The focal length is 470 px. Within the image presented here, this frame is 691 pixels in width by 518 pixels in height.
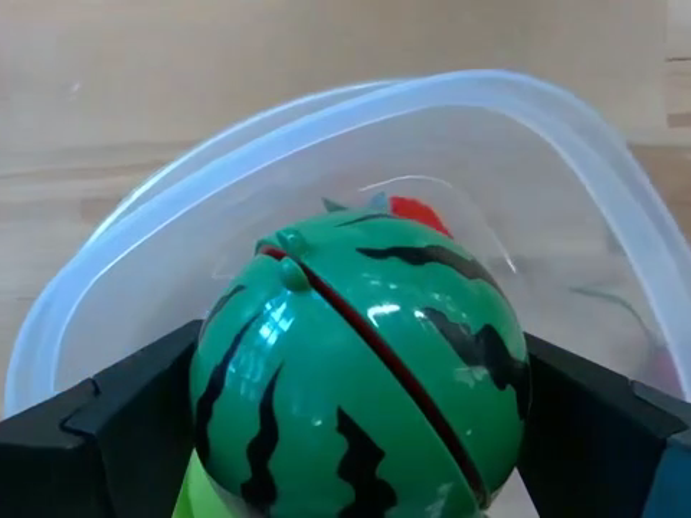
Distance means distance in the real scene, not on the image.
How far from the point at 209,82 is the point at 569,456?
0.145 meters

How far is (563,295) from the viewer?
16.9cm

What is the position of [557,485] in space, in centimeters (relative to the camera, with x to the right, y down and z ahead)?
(3.6, 3.9, 8.2)

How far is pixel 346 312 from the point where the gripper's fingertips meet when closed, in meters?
0.041

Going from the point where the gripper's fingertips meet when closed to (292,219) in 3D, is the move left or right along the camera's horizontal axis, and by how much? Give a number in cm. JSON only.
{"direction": "left", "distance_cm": 2.0}

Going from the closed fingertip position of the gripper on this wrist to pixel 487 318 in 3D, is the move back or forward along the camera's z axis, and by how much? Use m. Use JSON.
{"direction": "back", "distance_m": 0.035}

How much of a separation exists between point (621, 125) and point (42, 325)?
0.685ft

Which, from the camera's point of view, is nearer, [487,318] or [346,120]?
[487,318]

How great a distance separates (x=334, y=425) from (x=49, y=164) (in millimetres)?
133

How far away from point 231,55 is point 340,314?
4.73 inches

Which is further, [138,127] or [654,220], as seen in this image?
[654,220]

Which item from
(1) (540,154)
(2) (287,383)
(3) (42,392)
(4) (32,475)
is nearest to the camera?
(4) (32,475)

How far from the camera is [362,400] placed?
6.8cm

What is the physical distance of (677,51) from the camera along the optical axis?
6.80 inches

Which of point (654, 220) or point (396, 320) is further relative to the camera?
point (654, 220)

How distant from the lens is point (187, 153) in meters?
0.150

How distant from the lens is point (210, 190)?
151 mm

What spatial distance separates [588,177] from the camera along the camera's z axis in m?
0.171

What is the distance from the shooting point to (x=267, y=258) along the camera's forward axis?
0.079 m

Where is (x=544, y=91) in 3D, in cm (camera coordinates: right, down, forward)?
(6.9, -5.9, 16.8)

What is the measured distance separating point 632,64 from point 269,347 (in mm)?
172

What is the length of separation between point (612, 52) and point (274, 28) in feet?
0.389

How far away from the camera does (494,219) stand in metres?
0.168

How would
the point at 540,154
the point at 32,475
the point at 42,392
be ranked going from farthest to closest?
1. the point at 540,154
2. the point at 42,392
3. the point at 32,475

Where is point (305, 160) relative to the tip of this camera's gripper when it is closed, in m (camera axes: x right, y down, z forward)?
(-0.016, -0.053, 0.048)

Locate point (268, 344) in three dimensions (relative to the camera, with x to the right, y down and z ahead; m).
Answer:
(-0.012, 0.013, 0.070)

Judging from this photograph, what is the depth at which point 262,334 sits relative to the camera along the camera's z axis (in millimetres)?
70
